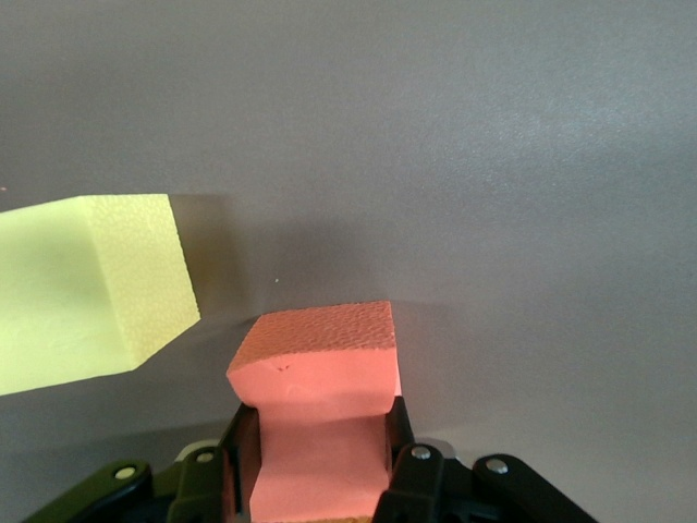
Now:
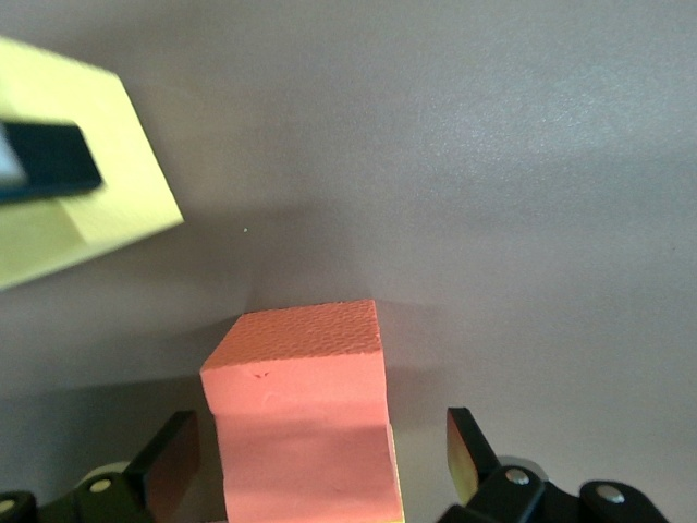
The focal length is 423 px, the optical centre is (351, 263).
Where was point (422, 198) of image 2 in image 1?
[431, 202]
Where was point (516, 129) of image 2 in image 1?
[521, 129]
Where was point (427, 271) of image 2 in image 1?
[439, 272]
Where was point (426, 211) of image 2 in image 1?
[436, 214]
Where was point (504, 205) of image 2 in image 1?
[512, 204]
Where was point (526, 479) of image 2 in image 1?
on the gripper
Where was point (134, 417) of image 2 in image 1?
hidden
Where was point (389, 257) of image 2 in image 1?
[402, 260]
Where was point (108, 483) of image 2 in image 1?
on the gripper
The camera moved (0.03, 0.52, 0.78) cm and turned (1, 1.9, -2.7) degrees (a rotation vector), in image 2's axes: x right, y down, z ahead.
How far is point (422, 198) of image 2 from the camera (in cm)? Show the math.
In image 1: (431, 202)
Lens distortion: small
With the camera's turn undone = (431, 202) rotated by (-1, -1.9, 2.7) degrees = (419, 213)
Disparity in y = 213 - 198 = 15 px
Pixels from centre = 213 - 263 = -50 px
Depth = (focal length · move down - pixels from centre · move ahead) / disparity = (423 · 0.52 - (-50) · 0.78) / 15 = (219.96 - (-39)) / 15 = 258.96 / 15 = 17.3 cm
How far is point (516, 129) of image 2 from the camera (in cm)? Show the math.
In image 1: (521, 129)
Lens distortion: small
With the camera's turn undone = (521, 129) rotated by (-1, -1.9, 2.7) degrees = (510, 146)
Disparity in y = 146 - 129 = 17 px
Pixels from centre = 146 - 263 = -117 px
Depth = (focal length · move down - pixels from centre · move ahead) / disparity = (423 · 0.52 - (-117) · 0.78) / 17 = (219.96 - (-91.26)) / 17 = 311.22 / 17 = 18.3 cm
